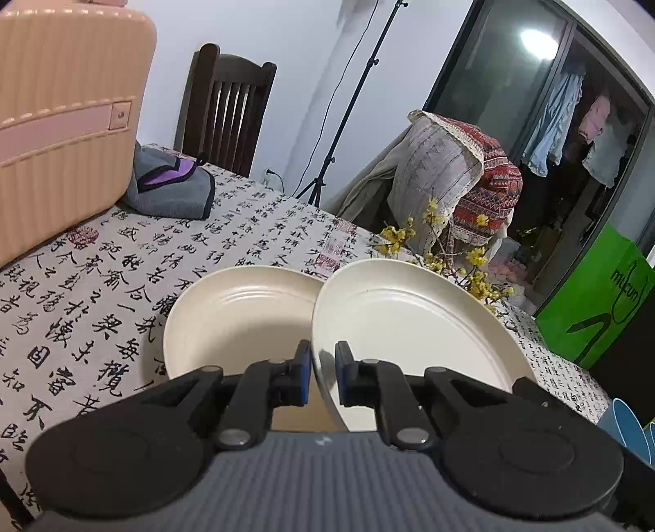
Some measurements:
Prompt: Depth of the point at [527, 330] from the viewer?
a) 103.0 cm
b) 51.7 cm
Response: b)

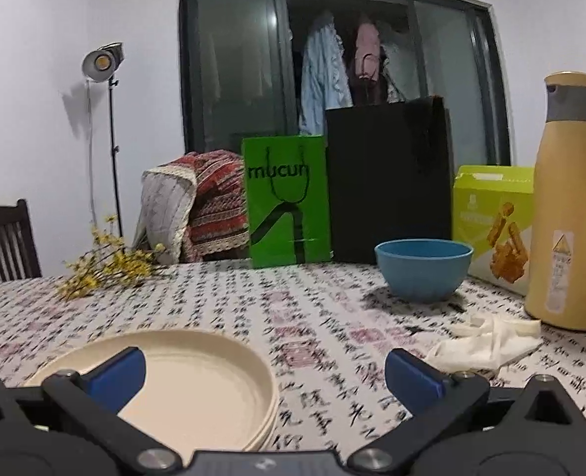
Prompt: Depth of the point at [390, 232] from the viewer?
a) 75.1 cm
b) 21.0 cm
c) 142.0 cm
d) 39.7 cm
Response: a)

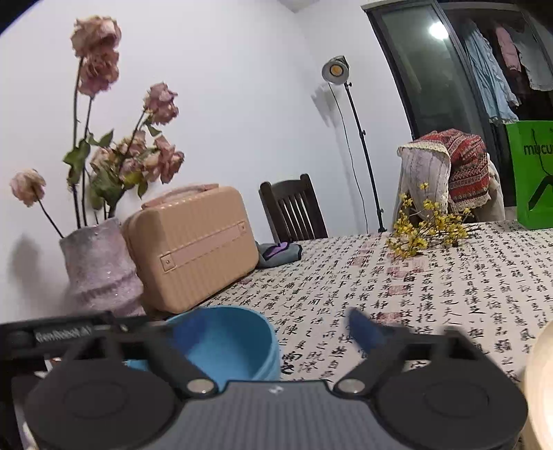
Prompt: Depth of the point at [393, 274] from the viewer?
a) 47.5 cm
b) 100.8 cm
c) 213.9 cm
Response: a)

